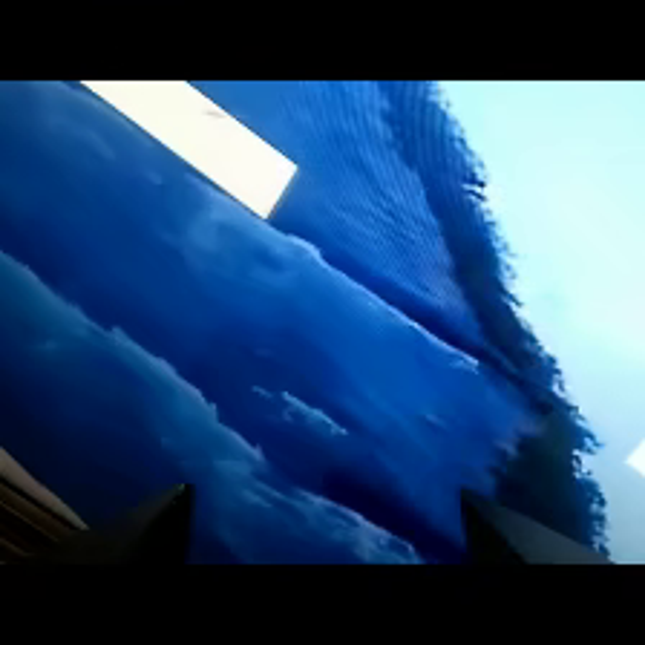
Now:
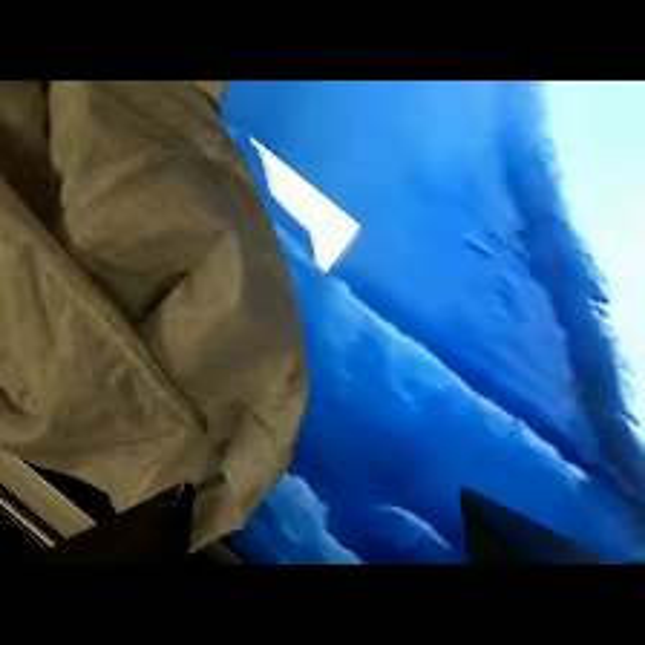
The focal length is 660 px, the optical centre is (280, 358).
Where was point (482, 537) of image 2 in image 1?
on the gripper
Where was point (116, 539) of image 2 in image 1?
on the gripper
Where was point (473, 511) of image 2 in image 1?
on the gripper
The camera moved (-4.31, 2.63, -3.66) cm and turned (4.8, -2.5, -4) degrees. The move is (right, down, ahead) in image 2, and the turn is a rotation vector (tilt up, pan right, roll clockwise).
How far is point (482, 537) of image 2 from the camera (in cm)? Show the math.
Match in image 1: it moves with the camera, so can't triangulate
Depth by eye ≈ 17.1 cm
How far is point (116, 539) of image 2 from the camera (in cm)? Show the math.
Match in image 1: it moves with the camera, so can't triangulate
Depth by eye ≈ 14.8 cm
